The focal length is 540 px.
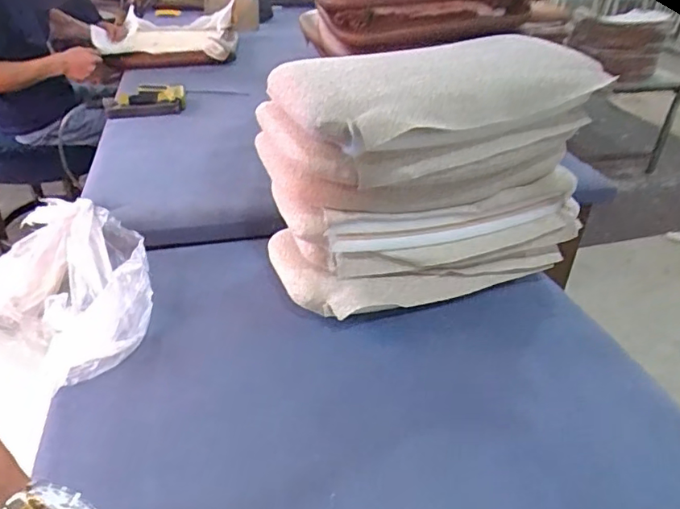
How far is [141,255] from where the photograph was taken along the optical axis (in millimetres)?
863

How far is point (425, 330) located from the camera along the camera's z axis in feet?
2.529

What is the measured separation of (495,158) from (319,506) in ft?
1.523

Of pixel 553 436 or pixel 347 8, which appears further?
pixel 347 8

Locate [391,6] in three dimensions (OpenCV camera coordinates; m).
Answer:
(0.090, -0.435, 0.954)

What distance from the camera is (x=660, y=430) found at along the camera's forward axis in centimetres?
64.6

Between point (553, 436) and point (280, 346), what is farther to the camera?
point (280, 346)

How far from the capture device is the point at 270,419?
2.150 ft

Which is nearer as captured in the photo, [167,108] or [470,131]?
[470,131]

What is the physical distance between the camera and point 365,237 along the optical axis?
73.8 cm

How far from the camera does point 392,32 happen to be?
1.030m

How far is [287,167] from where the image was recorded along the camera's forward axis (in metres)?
0.684

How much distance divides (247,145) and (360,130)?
0.711 metres

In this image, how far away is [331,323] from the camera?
0.793m

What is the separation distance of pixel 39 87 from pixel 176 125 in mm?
625

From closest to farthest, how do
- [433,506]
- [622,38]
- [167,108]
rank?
[433,506]
[167,108]
[622,38]

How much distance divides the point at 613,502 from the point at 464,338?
0.863 feet

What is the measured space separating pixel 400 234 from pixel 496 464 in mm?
313

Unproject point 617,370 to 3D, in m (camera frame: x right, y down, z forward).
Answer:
(0.363, 0.152, 0.711)

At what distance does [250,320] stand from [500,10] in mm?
708

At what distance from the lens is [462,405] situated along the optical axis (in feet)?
2.115

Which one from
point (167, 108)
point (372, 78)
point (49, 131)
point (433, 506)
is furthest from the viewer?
point (49, 131)

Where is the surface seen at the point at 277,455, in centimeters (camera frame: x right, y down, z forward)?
(-7.0, 22.5, 60.9)
